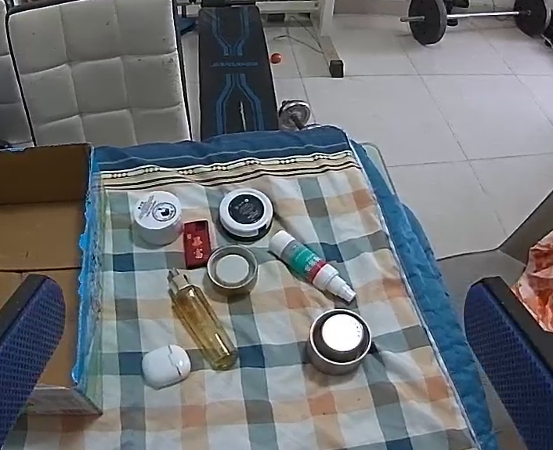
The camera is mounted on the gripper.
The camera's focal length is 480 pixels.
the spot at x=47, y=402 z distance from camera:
49 cm
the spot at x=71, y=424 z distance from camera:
54 cm
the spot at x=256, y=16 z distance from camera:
242 cm
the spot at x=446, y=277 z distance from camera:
113 cm
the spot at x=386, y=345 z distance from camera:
64 cm
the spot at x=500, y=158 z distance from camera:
218 cm
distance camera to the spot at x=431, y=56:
270 cm
